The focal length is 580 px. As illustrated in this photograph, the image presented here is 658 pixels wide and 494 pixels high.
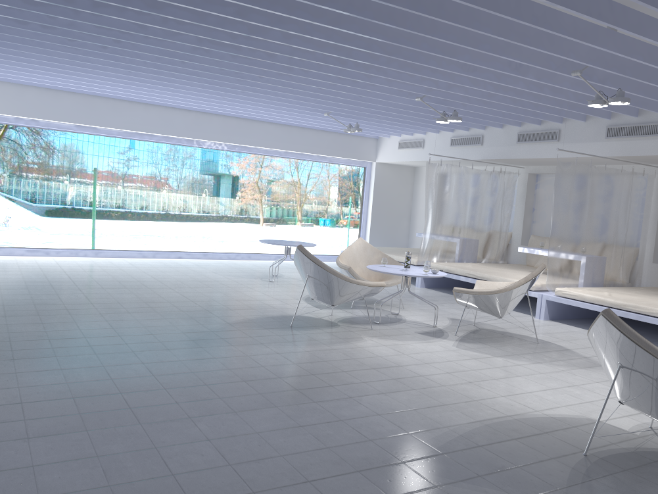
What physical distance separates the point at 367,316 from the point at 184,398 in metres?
3.08

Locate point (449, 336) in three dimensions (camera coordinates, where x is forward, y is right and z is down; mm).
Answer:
(5490, 1132, 841)

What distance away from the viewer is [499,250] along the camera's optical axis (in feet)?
31.4

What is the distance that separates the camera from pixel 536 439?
312cm

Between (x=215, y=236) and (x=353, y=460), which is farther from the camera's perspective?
(x=215, y=236)

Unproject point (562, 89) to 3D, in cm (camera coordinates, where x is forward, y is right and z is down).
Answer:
(618, 247, -167)

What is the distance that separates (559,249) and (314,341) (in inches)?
139

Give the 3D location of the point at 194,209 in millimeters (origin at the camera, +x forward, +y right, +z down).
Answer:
(11494, -2658, -739)

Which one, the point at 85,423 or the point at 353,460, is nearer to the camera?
the point at 353,460

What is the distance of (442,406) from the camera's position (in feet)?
11.5

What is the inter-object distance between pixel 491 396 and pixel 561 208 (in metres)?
3.67

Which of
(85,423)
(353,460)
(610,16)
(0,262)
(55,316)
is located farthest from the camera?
(0,262)

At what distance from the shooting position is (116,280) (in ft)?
23.3

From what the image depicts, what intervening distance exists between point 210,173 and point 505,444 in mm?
9490

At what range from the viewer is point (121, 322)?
4978mm

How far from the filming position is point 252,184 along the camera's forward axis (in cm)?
1207

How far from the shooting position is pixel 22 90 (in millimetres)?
8220

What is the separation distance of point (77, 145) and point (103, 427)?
8603mm

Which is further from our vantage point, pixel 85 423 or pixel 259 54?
pixel 259 54

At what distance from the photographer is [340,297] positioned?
5331 millimetres

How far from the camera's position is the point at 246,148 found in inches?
401

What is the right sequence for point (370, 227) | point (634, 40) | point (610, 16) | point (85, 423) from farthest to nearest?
1. point (370, 227)
2. point (634, 40)
3. point (610, 16)
4. point (85, 423)

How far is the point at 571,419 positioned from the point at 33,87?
811cm
